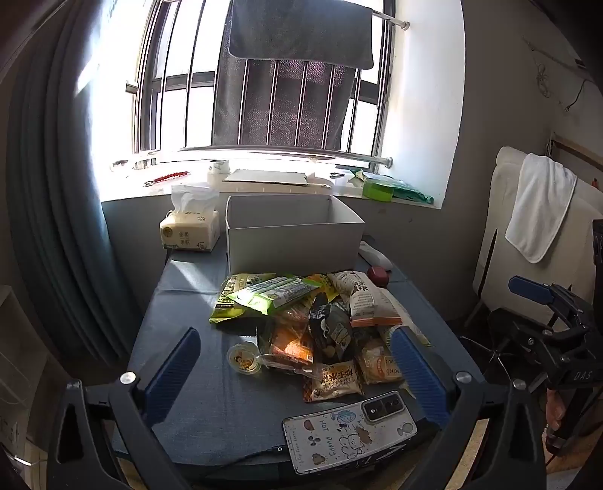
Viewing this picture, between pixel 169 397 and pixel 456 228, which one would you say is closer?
pixel 169 397

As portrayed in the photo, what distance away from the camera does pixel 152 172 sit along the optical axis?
0.802 meters

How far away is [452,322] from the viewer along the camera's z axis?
1.171 m

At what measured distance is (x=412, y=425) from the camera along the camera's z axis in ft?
0.704

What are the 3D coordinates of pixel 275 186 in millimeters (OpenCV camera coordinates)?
(-65, -225, 677)

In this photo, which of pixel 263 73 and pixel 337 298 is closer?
pixel 337 298

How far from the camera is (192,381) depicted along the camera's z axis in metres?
0.258

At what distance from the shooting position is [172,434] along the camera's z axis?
0.609 feet

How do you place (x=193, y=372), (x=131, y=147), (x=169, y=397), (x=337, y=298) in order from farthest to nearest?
(x=131, y=147), (x=337, y=298), (x=193, y=372), (x=169, y=397)

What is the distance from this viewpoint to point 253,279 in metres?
0.372

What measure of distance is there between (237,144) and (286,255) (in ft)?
2.360

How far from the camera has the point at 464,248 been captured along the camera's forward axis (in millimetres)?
863

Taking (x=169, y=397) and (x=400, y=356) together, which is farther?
(x=400, y=356)

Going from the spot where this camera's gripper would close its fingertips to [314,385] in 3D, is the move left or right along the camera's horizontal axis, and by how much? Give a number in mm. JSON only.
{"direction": "right", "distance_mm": 23}

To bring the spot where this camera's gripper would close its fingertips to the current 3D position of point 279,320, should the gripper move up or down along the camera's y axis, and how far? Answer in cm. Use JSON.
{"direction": "down", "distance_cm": 4.7}

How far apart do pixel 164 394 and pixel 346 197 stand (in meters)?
0.673

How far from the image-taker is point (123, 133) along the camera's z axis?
63.5 cm

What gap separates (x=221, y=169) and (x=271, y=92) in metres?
0.422

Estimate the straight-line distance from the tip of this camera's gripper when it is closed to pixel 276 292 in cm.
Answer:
19.1

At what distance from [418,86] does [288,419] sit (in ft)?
4.018

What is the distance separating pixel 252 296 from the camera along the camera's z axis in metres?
0.302

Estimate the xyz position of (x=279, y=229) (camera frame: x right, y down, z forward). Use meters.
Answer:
(-0.031, -0.057, 0.416)

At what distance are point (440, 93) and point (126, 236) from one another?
49.08 inches

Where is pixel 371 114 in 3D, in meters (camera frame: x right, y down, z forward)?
(0.384, -0.756, 0.977)

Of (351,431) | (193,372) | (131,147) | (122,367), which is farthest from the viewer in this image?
(131,147)

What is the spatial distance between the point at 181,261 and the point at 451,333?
1.980ft

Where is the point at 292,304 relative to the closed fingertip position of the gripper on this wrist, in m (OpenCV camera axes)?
(-0.007, 0.028, 0.203)
